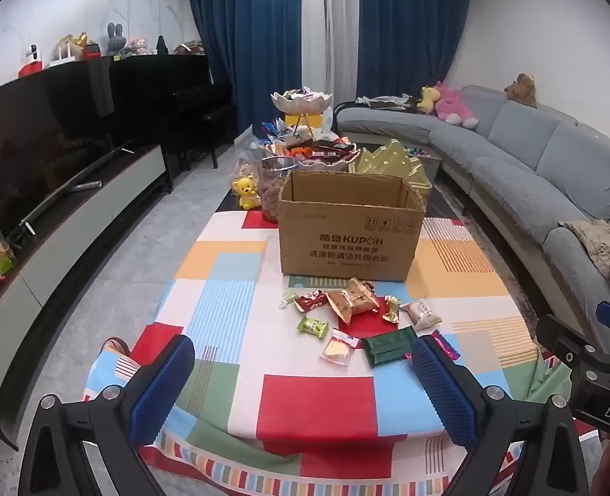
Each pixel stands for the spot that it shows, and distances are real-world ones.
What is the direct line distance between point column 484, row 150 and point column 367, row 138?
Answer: 0.93m
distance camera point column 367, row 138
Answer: 1.97m
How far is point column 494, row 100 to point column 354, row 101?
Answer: 1.36m
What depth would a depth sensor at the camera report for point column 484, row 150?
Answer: 1.34m
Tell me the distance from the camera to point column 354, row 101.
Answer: 2.24m
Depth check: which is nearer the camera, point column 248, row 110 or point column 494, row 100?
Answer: Point column 494, row 100
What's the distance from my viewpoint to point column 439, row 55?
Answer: 2.03m
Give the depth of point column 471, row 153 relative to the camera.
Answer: 1.29m
